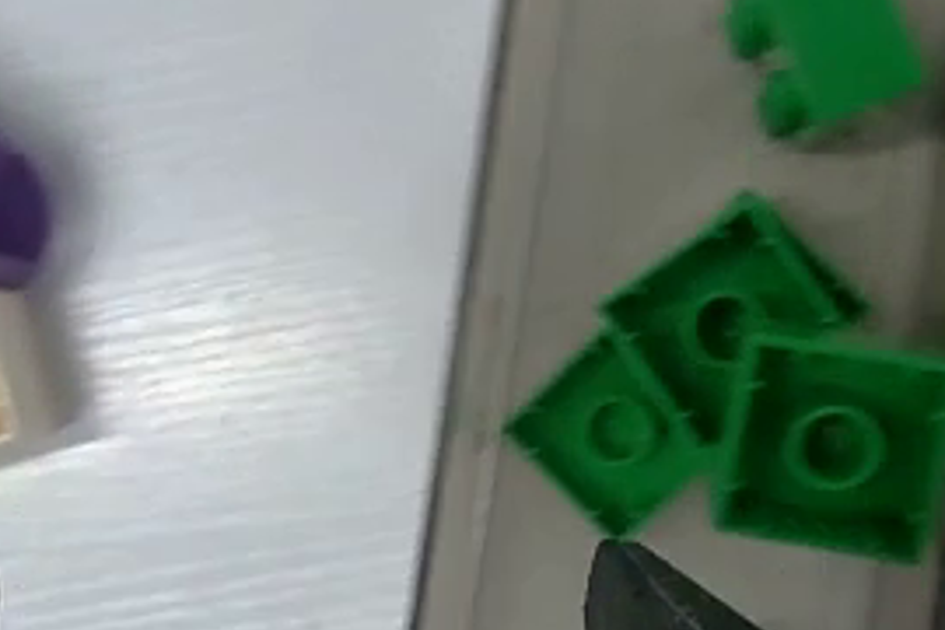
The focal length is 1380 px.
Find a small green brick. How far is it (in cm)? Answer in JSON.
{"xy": [845, 432], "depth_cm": 21.0}
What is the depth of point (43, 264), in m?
0.296
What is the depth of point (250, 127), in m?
0.286
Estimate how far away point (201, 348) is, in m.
0.288
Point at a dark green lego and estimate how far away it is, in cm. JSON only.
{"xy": [820, 5], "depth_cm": 22.7}
